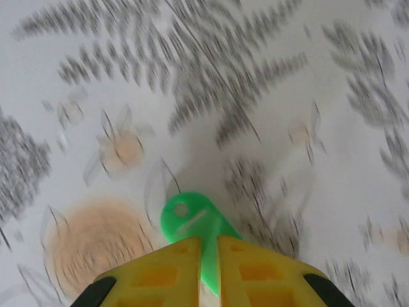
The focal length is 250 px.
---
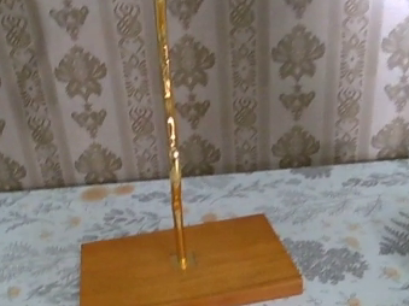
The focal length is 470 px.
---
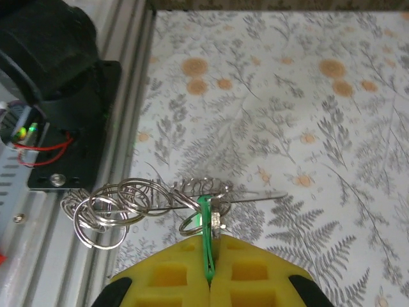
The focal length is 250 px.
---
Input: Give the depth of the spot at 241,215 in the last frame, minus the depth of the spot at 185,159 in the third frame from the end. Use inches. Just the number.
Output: 6.3
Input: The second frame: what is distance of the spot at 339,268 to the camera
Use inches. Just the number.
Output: 18.8
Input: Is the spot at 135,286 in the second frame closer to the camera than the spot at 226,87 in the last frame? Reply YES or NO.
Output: NO
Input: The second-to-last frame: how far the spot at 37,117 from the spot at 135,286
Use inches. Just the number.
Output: 12.2
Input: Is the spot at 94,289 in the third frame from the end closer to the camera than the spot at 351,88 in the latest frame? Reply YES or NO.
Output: YES
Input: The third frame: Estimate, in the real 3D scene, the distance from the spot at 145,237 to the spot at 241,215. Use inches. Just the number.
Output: 3.9
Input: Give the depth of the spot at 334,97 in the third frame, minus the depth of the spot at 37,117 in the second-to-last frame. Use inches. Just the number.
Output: -11.9
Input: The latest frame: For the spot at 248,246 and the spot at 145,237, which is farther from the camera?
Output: spot at 145,237
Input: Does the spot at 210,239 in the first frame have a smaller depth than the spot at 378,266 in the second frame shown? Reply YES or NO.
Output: YES
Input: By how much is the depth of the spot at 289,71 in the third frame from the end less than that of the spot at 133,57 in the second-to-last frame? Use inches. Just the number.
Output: 20.2
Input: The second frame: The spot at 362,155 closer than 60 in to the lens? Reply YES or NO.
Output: YES
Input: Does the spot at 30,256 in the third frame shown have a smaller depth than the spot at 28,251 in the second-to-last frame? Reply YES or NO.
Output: YES
